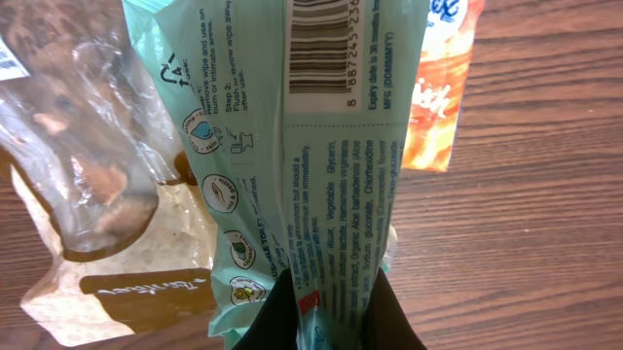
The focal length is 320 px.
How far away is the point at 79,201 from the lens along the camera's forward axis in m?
0.16

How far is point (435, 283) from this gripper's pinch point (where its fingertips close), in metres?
0.14

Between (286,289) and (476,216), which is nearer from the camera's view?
(286,289)

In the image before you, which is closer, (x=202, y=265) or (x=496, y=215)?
(x=202, y=265)

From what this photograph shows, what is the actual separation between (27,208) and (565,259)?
32.1 cm

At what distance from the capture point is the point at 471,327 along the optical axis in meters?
0.22

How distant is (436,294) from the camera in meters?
0.21

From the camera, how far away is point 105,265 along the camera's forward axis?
0.16m

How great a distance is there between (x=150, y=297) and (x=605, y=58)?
0.847ft

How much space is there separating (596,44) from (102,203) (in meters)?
0.25

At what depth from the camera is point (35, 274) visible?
0.20 m

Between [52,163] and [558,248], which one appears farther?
[558,248]

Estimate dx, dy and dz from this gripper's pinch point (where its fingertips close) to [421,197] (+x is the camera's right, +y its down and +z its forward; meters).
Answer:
(0.062, -0.021, 0.083)

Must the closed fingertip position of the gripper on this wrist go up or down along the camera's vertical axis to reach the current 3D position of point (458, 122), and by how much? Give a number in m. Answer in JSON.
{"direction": "up", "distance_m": 0.061}

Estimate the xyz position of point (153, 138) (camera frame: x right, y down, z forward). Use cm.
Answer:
(-7.4, -1.7, 14.5)

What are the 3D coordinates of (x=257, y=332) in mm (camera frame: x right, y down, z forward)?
(-11, 30, 60)

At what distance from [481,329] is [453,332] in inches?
0.78

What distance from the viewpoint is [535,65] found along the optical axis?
0.486 ft

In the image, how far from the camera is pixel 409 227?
187 millimetres

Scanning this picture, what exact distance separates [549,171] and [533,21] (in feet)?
0.26

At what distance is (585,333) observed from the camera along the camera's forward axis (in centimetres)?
22.1

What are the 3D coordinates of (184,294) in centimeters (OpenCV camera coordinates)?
(-7.1, 6.5, 17.2)

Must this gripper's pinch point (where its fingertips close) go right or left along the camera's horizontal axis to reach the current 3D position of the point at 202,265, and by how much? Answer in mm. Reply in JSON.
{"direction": "left", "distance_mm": 54}

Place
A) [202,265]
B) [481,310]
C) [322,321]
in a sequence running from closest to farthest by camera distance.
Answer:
1. [322,321]
2. [202,265]
3. [481,310]

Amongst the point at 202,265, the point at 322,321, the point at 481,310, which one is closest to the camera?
the point at 322,321

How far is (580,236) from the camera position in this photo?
188mm
